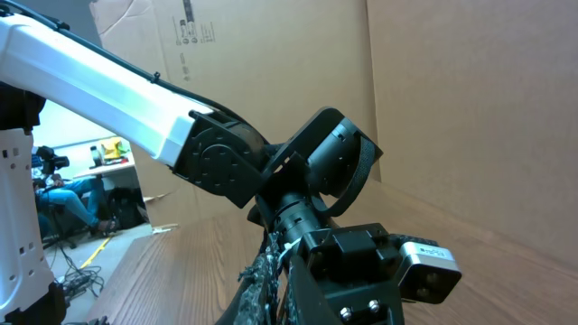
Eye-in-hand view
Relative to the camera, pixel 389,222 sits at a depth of 70.3cm.
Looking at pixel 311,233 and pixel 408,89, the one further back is pixel 408,89.
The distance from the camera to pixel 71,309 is 203.3cm.
